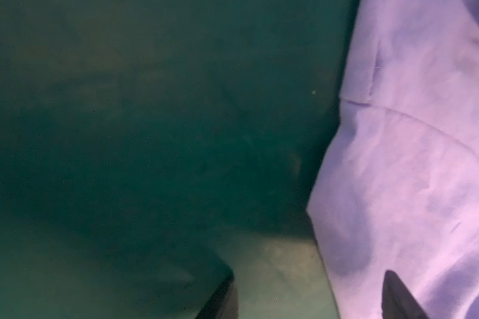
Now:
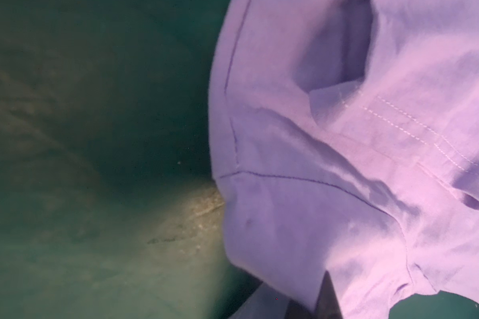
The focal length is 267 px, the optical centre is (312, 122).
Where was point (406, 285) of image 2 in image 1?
out of view
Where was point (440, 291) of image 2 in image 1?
out of view
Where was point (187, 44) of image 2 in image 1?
out of view
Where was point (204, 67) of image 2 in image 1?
out of view
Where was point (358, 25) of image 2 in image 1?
out of view
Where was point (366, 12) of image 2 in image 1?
out of view
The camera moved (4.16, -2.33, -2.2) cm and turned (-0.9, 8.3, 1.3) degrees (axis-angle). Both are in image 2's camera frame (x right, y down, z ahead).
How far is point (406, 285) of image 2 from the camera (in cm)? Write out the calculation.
In image 1: out of view, so can't triangulate
Depth ~ 19.2 cm
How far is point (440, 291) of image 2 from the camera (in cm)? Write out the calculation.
In image 1: out of view, so can't triangulate
Depth ~ 22.8 cm
